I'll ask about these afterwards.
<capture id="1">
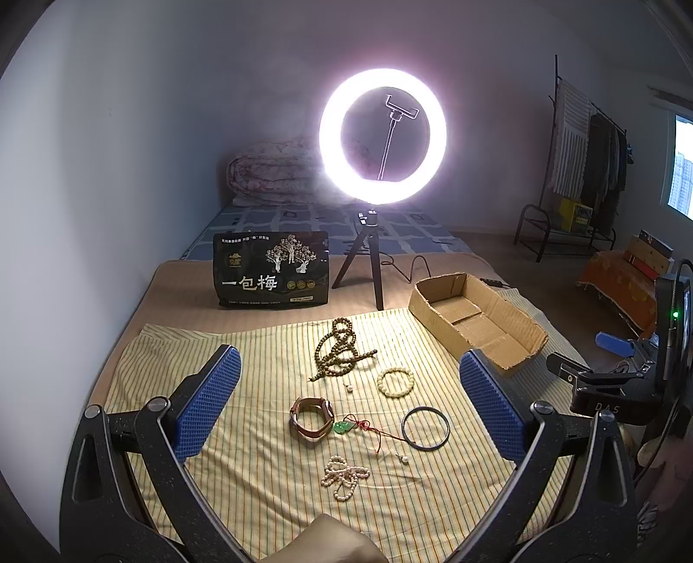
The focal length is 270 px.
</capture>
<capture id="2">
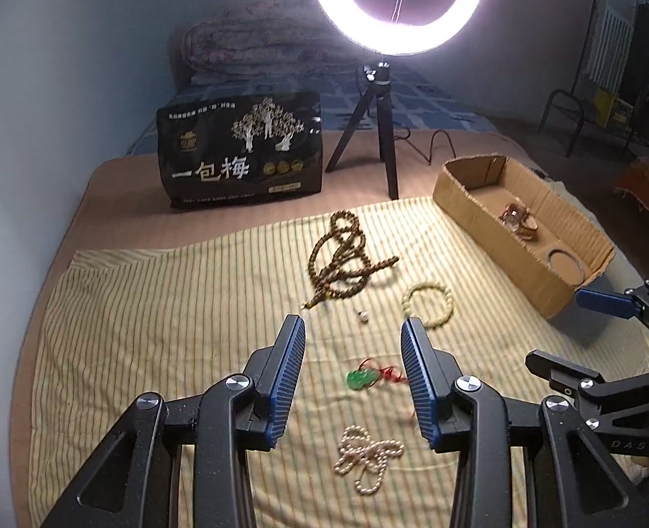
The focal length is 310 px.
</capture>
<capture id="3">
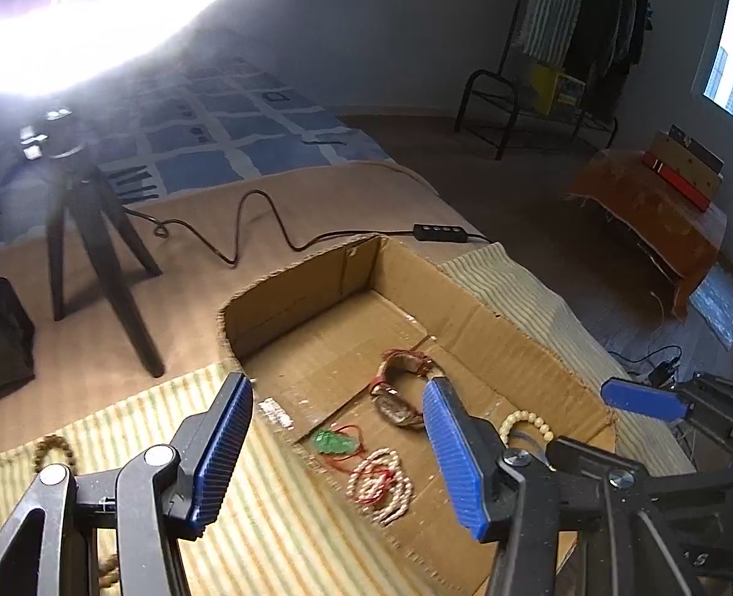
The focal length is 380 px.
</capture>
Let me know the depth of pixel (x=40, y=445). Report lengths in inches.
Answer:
Approx. 6.8 inches
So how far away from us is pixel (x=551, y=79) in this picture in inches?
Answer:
Approx. 62.5 inches
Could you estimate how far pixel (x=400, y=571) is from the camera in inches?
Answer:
Approx. 7.5 inches
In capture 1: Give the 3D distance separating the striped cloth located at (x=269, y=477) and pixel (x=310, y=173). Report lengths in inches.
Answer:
Approx. 46.9 inches
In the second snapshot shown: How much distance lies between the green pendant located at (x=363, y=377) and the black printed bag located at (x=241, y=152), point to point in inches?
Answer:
Approx. 12.6 inches
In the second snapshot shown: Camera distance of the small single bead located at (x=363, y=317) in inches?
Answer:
Approx. 11.9 inches
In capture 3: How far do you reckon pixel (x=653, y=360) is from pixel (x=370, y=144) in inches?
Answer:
Approx. 39.6 inches
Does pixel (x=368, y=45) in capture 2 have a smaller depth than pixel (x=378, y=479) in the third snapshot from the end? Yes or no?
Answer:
No
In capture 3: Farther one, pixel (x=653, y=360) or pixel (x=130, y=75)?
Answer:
Pixel (x=653, y=360)
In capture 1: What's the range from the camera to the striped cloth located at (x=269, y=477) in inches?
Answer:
Approx. 9.5 inches
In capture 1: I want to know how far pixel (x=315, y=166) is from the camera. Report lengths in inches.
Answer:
Approx. 46.4 inches
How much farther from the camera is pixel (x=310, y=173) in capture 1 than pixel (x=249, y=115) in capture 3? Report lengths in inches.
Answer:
19.8 inches
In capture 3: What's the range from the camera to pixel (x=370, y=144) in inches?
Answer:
Approx. 25.6 inches
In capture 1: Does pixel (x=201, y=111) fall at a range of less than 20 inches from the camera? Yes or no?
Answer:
No
